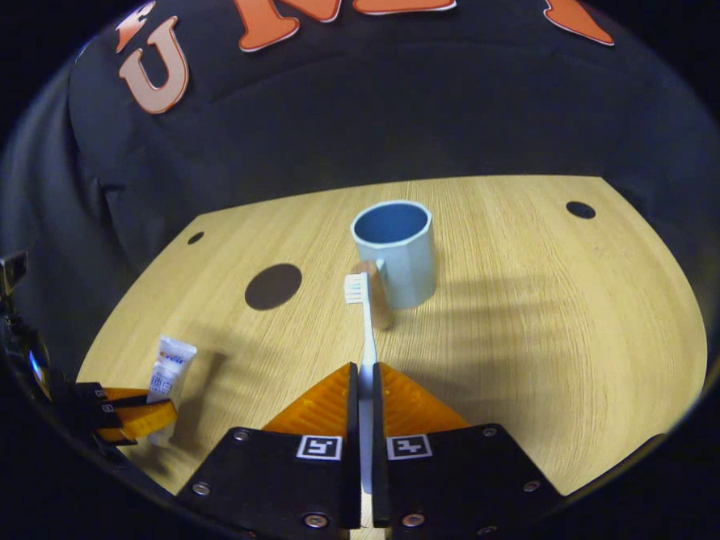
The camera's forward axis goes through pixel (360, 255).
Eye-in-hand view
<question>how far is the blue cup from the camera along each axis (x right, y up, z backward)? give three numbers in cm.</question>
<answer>[3.4, -0.1, -23.3]</answer>
